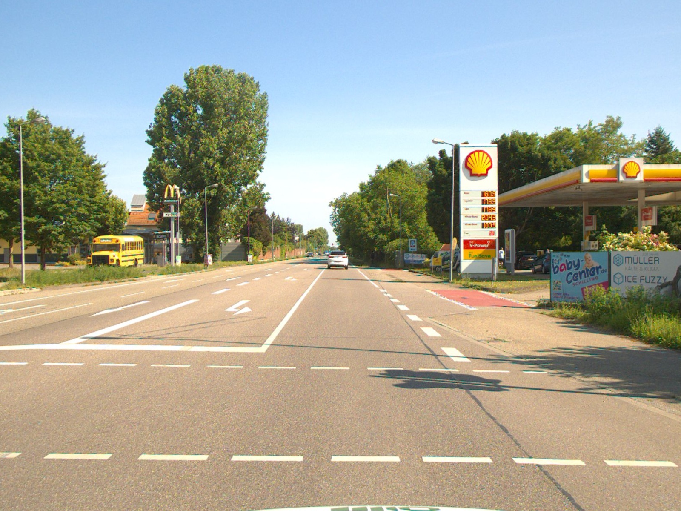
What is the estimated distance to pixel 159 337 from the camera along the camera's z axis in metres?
12.0

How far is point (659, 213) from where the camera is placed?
59179mm

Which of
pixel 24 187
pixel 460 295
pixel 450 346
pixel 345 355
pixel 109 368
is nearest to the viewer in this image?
pixel 109 368

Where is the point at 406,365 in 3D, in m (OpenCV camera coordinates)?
(0.91, 1.44, 9.43)

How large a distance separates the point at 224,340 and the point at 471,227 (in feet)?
89.1

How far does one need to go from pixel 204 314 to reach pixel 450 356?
306 inches

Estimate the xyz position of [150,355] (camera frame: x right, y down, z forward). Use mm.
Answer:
(-2730, 1376, 9948)

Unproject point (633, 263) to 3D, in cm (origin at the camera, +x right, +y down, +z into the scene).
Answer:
(788, 21, 1840)

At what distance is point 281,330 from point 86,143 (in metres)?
35.0

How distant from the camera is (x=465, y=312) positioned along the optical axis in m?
18.0

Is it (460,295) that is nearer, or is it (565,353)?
(565,353)

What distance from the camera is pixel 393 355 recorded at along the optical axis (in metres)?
10.2

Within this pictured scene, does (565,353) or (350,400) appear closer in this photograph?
(350,400)

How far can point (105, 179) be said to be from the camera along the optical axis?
44920 millimetres

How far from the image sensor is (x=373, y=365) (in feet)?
30.7

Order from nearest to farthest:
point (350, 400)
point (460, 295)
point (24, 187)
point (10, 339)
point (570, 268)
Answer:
point (350, 400)
point (10, 339)
point (570, 268)
point (460, 295)
point (24, 187)

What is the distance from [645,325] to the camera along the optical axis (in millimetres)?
12871

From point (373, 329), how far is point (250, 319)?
3282 millimetres

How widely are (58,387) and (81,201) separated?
36318mm

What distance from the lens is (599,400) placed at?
23.9ft

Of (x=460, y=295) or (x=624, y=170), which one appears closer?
(x=460, y=295)

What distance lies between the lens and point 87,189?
41.9 meters

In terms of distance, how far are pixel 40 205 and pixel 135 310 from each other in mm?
26880
